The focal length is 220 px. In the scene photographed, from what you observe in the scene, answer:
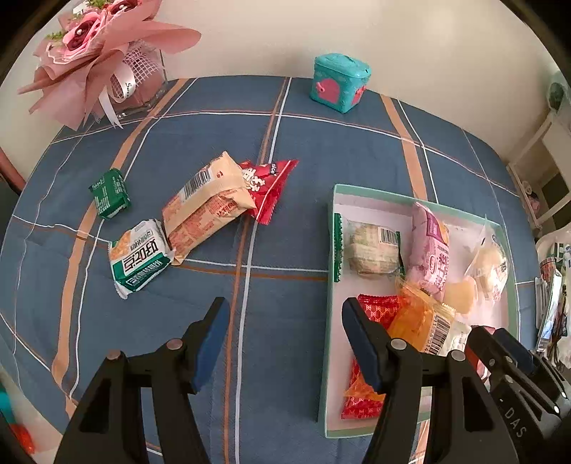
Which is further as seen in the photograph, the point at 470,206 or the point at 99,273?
the point at 470,206

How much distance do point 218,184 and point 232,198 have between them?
0.057 feet

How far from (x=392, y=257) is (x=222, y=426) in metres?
0.219

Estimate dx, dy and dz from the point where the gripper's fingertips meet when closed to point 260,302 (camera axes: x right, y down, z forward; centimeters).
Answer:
(-2.1, 1.5, 5.7)

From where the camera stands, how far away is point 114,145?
252 mm

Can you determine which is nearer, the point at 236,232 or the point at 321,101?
the point at 236,232

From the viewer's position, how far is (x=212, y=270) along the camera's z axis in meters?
0.195

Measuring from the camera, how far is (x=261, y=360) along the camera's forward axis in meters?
0.167

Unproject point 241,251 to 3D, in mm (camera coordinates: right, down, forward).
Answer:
(-41, 6, 204)

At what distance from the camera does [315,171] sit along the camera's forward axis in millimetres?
242

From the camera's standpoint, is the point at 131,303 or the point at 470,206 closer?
the point at 131,303

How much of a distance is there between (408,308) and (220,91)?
0.418 m

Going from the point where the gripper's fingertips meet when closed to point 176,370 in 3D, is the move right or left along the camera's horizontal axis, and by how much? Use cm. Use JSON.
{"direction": "left", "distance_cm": 3.6}

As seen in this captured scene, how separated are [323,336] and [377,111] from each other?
1.228 ft

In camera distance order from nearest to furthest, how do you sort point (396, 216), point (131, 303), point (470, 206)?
point (131, 303), point (396, 216), point (470, 206)

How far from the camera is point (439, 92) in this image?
301 mm

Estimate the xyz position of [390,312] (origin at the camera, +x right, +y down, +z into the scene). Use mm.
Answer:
(93, 60, 171)

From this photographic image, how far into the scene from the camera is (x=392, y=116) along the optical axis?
12.41 inches

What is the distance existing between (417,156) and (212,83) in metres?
0.393

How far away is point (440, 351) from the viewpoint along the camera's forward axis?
12.5 cm

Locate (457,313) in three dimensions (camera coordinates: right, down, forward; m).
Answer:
(0.186, 0.074, 0.173)

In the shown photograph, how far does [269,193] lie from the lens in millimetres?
186

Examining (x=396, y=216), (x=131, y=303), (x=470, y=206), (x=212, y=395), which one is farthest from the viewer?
(x=470, y=206)

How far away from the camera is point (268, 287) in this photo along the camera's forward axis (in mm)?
192

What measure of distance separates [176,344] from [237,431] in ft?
0.463

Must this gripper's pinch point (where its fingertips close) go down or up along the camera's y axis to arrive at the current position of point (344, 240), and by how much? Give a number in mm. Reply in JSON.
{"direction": "up", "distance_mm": 39}

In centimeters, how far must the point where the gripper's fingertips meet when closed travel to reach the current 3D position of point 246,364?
8.2
